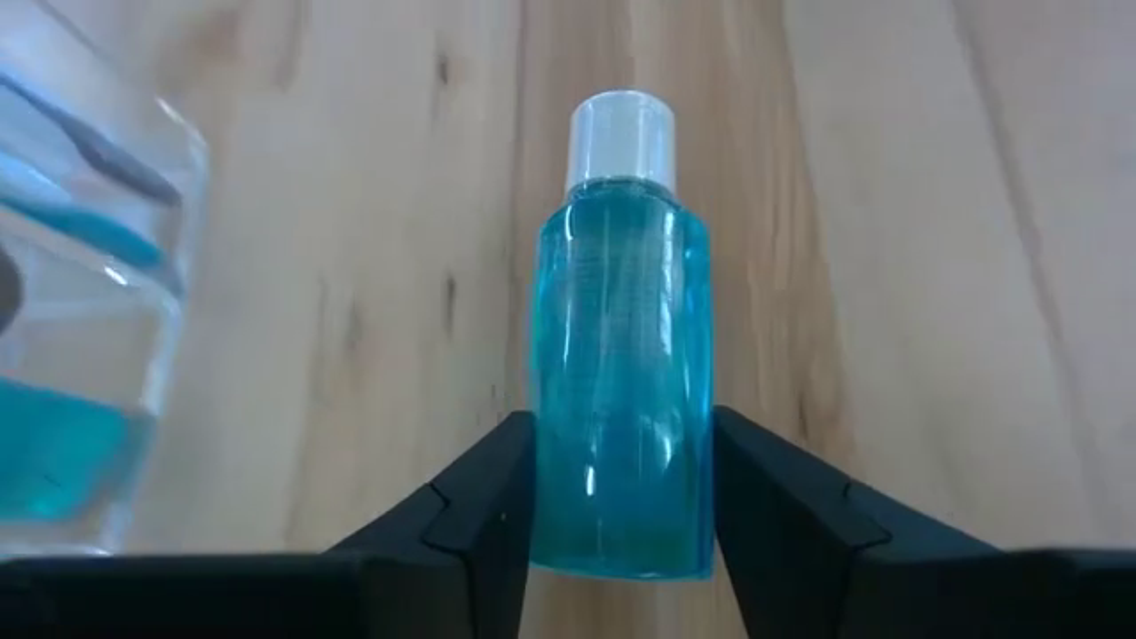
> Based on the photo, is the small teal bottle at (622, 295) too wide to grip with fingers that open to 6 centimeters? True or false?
false
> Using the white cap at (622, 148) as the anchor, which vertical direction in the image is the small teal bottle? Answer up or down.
down
